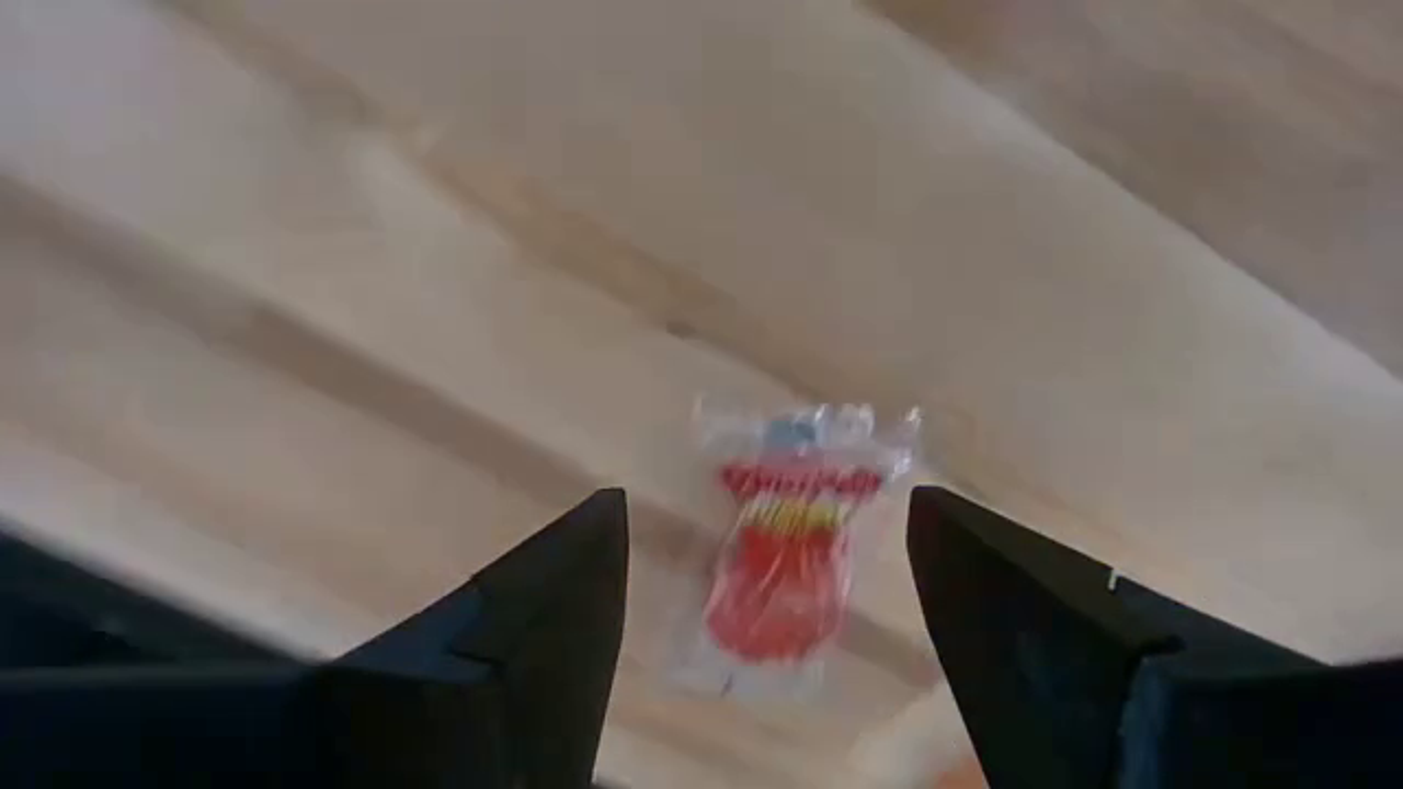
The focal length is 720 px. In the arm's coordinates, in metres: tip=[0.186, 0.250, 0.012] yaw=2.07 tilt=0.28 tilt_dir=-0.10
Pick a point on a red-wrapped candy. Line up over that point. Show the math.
Red-wrapped candy: pixel (781, 557)
Spot straight below the gripper: (791, 473)
Error right in the picture: about 0.000 m
Error up in the picture: about -0.019 m
Picture right, in the arm's axes = (cos(yaw), sin(yaw)) = (cos(2.07), sin(2.07)) = (-0.479, 0.878)
Picture up, in the arm's axes = (-sin(yaw), cos(yaw)) = (-0.878, -0.479)
Move = error right * picture right + error up * picture up = 0.000 * (-0.479, 0.878) + (-0.019) * (-0.878, -0.479) = (0.017, 0.009) m
Goal = tip + move = (0.186, 0.250) + (0.017, 0.009) = (0.203, 0.259) m
Distance to move = sqrt(0.017^2 + 0.009^2) = 0.019 m
Lined up to begin with (within 0.02 m)? 0.019 < 0.02, so yes
